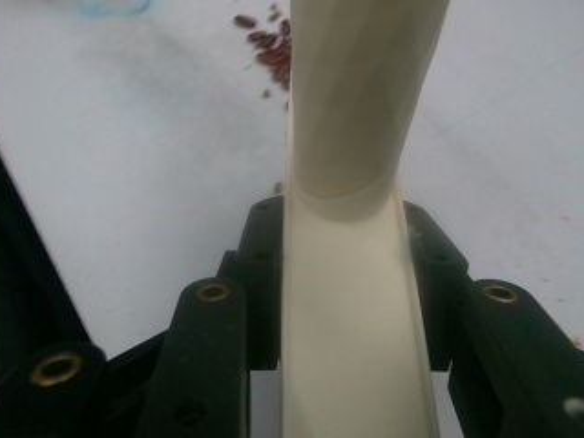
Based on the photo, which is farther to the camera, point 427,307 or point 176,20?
point 176,20

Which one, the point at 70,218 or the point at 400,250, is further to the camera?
the point at 70,218

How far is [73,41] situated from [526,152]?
11.67 inches

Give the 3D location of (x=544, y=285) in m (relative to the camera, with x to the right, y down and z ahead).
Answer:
(0.129, 0.034, 0.197)

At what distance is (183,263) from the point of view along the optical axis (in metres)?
0.186

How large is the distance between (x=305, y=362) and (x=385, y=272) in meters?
0.025

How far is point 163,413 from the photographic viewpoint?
4.8cm

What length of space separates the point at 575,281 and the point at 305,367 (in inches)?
7.57

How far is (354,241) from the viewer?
89 millimetres

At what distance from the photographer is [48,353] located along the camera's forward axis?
6.2 cm

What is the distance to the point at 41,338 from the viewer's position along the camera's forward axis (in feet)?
0.690

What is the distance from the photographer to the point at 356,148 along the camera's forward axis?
0.082m

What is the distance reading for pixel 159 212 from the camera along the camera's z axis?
19.9cm

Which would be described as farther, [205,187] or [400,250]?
[205,187]

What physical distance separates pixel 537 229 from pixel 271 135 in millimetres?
158

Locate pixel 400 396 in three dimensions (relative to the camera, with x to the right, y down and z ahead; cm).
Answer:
(1.9, 3.1, 6.9)

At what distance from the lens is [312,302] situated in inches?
3.16
